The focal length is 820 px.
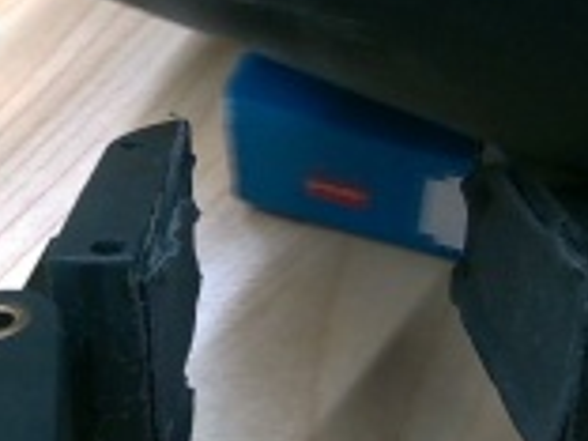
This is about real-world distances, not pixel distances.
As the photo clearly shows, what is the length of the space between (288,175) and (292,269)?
0.74 inches

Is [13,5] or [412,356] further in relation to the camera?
[13,5]

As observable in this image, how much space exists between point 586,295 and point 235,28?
5.3 cm

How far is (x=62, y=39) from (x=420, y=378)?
0.110m

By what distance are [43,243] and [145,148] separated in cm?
6.4

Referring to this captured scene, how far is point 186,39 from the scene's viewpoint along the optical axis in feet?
0.593

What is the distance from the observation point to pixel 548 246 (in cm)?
8.5

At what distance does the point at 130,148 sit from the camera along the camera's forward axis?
0.103 m

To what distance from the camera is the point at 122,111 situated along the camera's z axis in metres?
0.172

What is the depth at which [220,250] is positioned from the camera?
6.01 inches

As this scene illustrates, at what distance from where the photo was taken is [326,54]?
0.324ft

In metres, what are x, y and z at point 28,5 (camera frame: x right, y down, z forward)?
(-0.063, -0.051, 0.190)

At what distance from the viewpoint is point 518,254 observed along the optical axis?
9.1cm

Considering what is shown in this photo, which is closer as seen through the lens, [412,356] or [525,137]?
[525,137]

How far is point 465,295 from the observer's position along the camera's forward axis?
4.27 inches

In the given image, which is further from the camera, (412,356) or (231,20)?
(412,356)

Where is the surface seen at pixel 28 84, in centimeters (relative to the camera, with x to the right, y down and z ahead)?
(-5.8, -3.0, 17.8)

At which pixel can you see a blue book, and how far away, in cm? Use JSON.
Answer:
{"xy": [329, 163], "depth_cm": 13.5}
